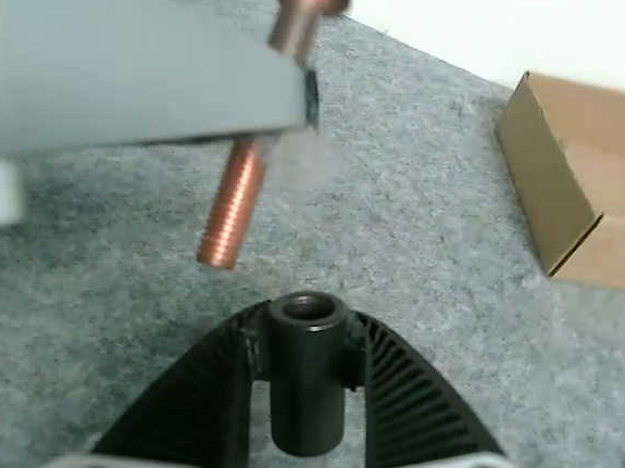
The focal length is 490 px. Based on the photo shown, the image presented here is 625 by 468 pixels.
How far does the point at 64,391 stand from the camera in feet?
0.621

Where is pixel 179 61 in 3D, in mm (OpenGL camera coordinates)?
(-18, 24, -69)

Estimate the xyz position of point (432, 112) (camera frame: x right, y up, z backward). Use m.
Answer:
(0.094, 0.096, -0.380)

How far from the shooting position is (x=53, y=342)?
0.201 m

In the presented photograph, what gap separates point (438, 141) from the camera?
13.94 inches

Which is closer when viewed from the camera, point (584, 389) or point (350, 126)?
point (584, 389)

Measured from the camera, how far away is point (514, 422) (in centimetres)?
21.3

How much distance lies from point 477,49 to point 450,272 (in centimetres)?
25.6

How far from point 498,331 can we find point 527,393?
1.29 inches

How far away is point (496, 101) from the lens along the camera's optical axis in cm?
41.3

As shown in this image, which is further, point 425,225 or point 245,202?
point 425,225

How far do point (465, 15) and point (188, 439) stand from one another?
43.2 cm

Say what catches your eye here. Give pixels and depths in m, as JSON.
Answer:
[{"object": "sleeve", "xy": [304, 380], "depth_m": 0.115}]

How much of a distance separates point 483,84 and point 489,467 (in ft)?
1.354

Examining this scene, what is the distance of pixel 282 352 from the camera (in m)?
0.114

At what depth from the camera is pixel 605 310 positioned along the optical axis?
10.67 inches

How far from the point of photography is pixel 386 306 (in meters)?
0.243

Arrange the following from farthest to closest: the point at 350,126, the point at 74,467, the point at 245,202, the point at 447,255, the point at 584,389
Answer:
the point at 350,126
the point at 447,255
the point at 584,389
the point at 245,202
the point at 74,467
